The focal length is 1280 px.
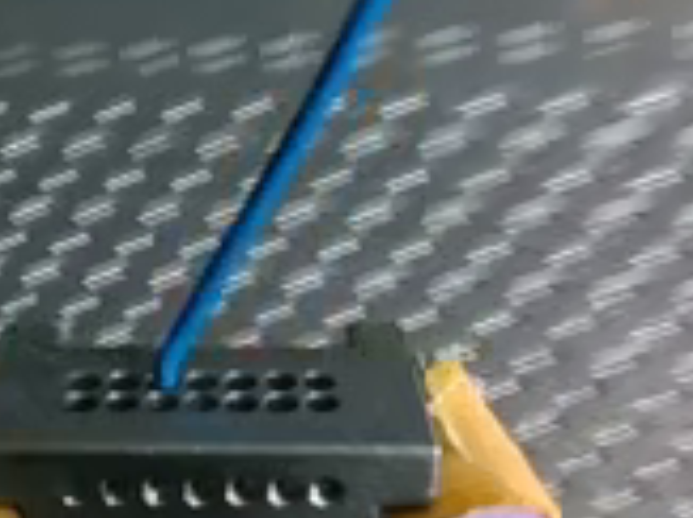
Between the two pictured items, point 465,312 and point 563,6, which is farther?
point 465,312

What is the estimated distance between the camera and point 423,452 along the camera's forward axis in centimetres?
11.3

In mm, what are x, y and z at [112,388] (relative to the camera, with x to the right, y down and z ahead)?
(-22, 12, 119)

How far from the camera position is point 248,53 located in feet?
1.104

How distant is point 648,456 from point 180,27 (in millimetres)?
169

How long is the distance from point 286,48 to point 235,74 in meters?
0.016

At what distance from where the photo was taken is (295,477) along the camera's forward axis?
11.3cm

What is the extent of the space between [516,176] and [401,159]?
0.029 m

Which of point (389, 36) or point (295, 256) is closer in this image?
point (389, 36)

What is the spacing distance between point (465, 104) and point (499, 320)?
6.0cm

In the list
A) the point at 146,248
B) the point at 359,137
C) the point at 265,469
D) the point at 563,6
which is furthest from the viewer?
the point at 146,248

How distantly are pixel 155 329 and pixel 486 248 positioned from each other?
0.325 ft

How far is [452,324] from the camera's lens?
0.354m

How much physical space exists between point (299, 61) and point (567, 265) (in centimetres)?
8.7

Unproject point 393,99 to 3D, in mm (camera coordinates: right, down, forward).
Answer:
(12, -41, 334)

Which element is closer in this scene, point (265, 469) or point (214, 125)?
point (265, 469)

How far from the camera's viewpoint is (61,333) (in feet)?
1.240

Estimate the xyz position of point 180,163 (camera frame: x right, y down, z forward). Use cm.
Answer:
(-4.6, -2.7, 35.2)

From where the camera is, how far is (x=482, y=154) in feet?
1.100

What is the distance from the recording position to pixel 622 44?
320 mm

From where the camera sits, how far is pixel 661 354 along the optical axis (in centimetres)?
34.6

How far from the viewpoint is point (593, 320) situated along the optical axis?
1.135 ft

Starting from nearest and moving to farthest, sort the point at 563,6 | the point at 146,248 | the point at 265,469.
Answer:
the point at 265,469, the point at 563,6, the point at 146,248
